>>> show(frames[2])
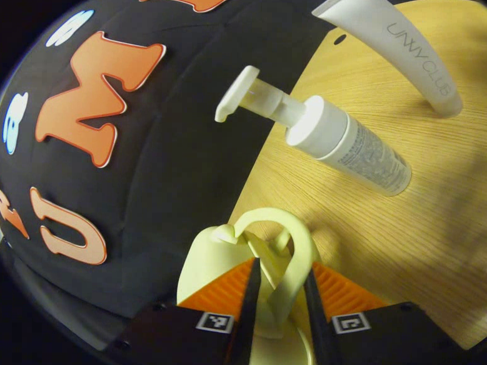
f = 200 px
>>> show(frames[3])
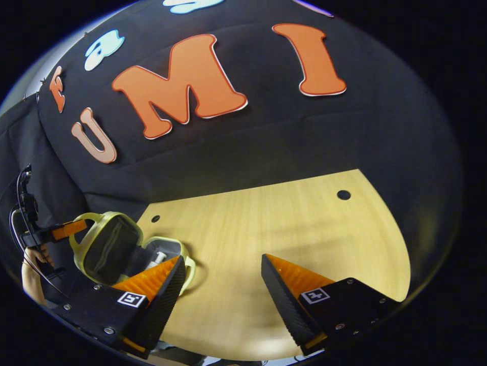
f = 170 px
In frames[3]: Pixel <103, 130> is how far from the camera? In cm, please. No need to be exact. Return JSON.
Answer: {"value_cm": 42}
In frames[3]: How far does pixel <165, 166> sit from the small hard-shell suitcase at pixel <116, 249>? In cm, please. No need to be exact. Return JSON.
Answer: {"value_cm": 40}
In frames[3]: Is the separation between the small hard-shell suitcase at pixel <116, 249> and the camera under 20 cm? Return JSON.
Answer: {"value": false}
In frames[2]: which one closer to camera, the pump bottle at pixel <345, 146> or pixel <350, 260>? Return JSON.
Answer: {"value": "pump bottle at pixel <345, 146>"}
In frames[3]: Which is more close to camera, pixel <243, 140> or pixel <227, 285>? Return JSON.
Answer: {"value": "pixel <227, 285>"}
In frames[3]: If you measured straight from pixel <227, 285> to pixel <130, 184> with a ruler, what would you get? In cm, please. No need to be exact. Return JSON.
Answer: {"value_cm": 66}
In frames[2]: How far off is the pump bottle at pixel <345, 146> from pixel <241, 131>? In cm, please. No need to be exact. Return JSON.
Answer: {"value_cm": 49}
